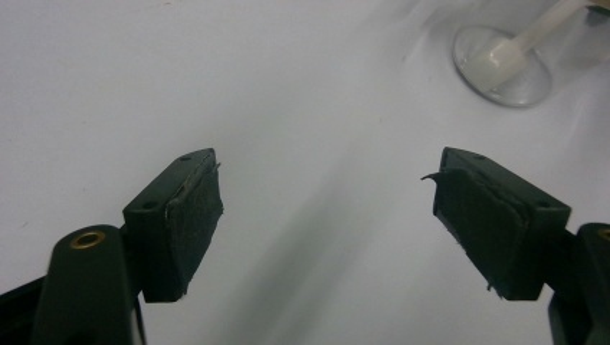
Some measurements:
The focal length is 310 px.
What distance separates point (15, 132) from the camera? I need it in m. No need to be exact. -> 0.17
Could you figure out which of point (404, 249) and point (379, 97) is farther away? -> point (379, 97)
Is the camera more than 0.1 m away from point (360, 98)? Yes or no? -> yes
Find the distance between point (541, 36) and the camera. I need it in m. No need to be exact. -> 0.17
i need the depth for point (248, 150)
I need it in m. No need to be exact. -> 0.18
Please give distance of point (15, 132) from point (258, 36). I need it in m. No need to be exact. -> 0.15
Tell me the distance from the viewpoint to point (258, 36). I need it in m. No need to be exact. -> 0.21
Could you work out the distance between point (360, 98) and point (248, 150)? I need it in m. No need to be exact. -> 0.08
